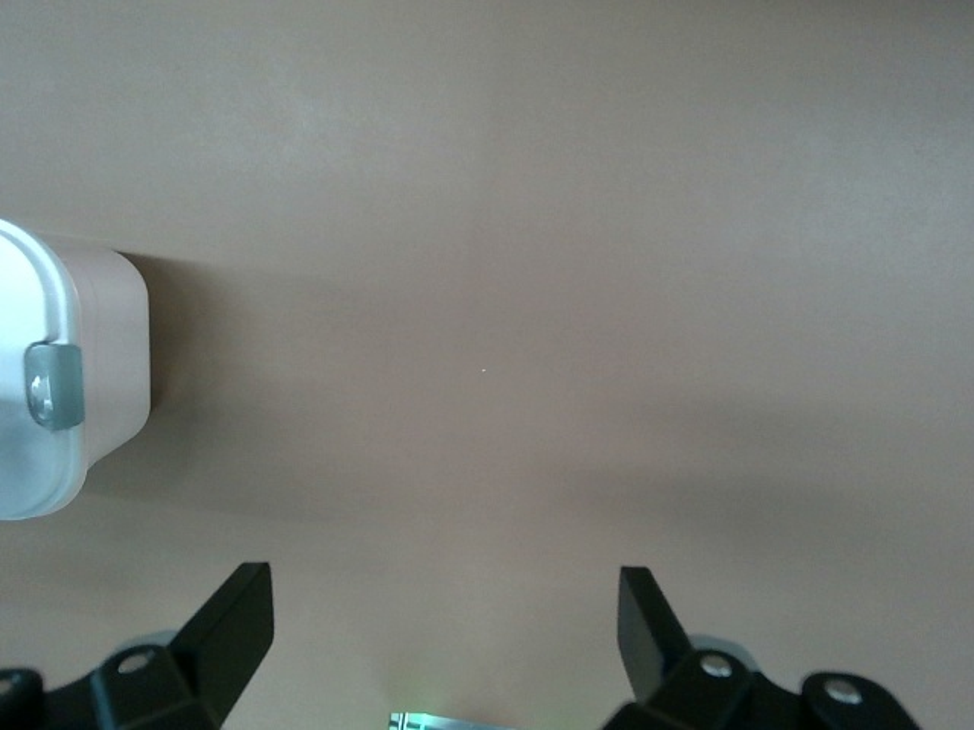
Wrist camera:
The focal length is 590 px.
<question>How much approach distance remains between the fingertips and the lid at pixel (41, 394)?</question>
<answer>0.265 m</answer>
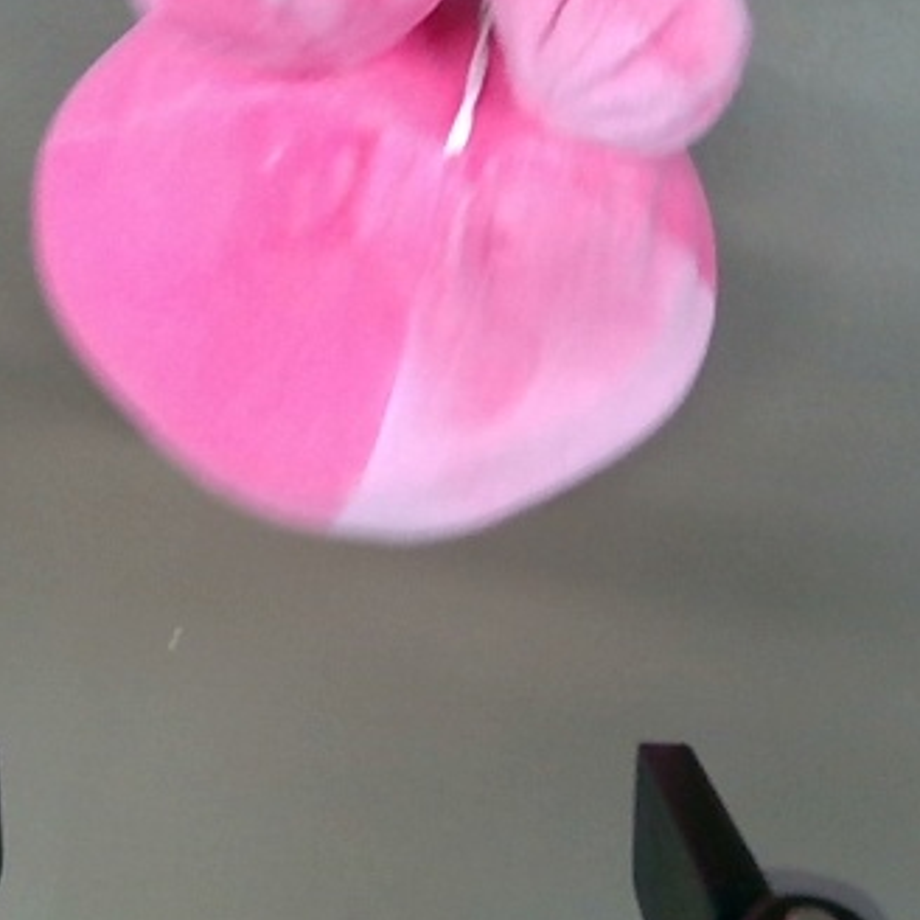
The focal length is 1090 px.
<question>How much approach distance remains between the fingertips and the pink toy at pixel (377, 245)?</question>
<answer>0.070 m</answer>
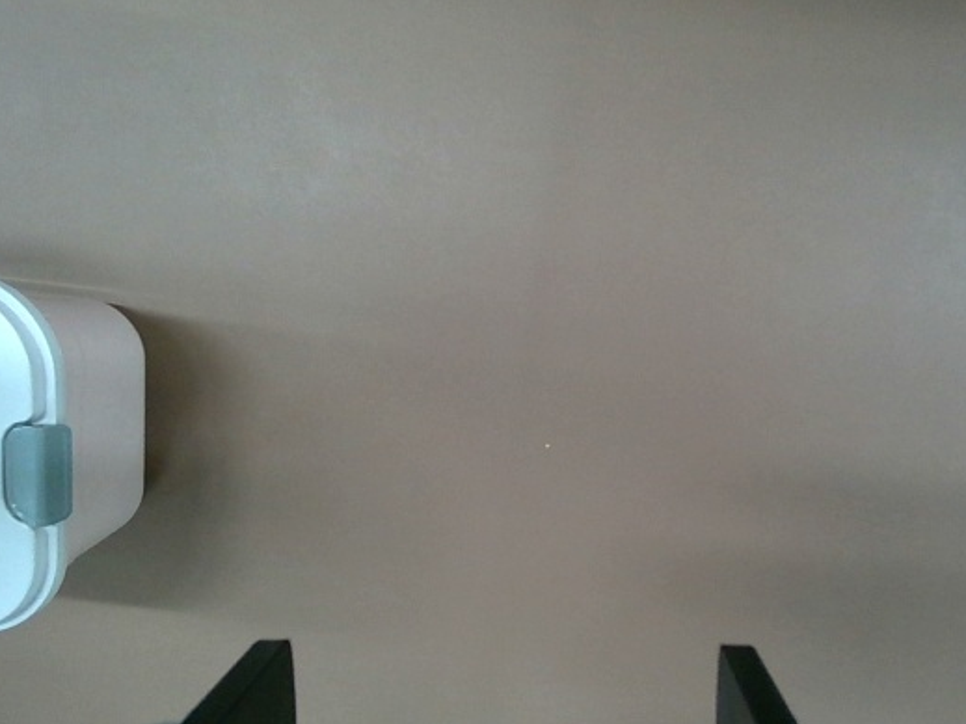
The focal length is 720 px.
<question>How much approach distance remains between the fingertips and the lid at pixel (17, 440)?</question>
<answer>0.270 m</answer>
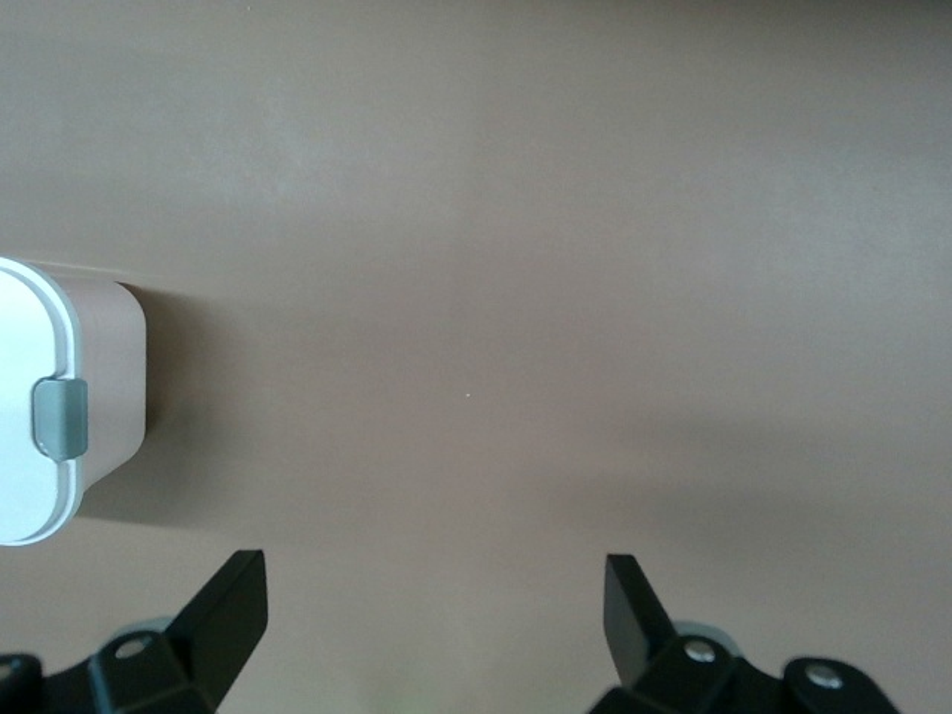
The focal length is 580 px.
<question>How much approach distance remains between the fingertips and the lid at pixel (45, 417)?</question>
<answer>0.270 m</answer>
